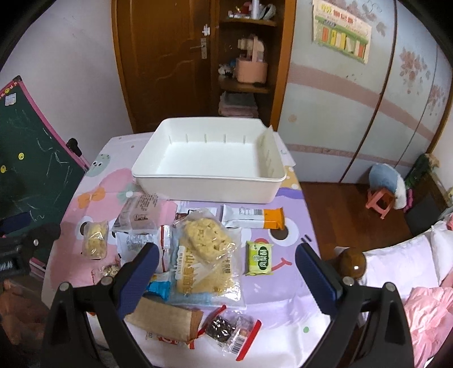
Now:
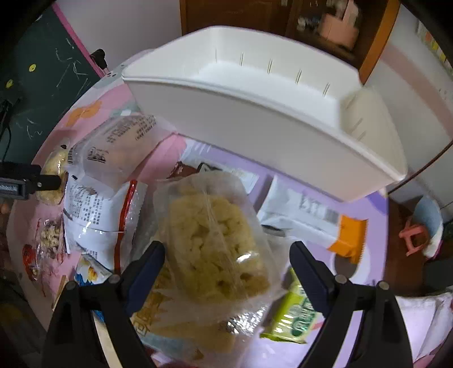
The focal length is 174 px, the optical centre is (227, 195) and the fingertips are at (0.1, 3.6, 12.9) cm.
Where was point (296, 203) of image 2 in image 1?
[237, 212]
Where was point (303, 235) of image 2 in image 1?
[246, 225]
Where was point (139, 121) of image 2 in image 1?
[151, 197]
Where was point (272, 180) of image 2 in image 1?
[223, 207]
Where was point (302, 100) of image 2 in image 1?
[230, 155]
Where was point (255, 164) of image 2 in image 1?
[213, 202]
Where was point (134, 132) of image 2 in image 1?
[152, 203]
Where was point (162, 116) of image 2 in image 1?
[160, 192]
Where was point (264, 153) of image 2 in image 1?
[215, 196]
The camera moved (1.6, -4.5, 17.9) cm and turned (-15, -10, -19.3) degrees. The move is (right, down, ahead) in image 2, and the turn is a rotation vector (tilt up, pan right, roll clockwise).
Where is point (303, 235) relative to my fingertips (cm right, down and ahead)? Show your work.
In image 1: (246, 225)
Lens distortion: small
Corrected for the turn = (246, 225) rotated by (15, 10, 19.3) degrees = (273, 190)
Disparity in y = 190 - 235 = -45 px
Pixels from centre = 190 - 195 = -5 px
Depth = (focal length × move down - pixels from centre × move ahead) / disparity = (174 × (-4.5) - (-5) × 17.9) / (-45) = (-783 - (-89.5)) / (-45) = -693.5 / (-45) = 15.4 cm
Right of the camera ≈ 7.4 cm
Down from the camera ≈ 3.9 cm
Offset = (right, down, depth) - fingertips = (7.4, 3.9, 15.4) - (0.1, 3.6, 12.9) = (7.3, 0.3, 2.5) cm
If I closed now, would that point be between the fingertips? no
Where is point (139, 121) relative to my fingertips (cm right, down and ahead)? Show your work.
In image 1: (151, 197)
Lens distortion: too large to triangulate
Depth by eye ≈ 15.2 cm
Right of the camera ≈ -9.1 cm
Down from the camera ≈ -7.7 cm
Offset = (right, down, depth) - fingertips = (-9.1, -7.7, 15.2) - (0.1, 3.6, 12.9) = (-9.2, -11.3, 2.3) cm
If I closed now, would that point be between the fingertips? no
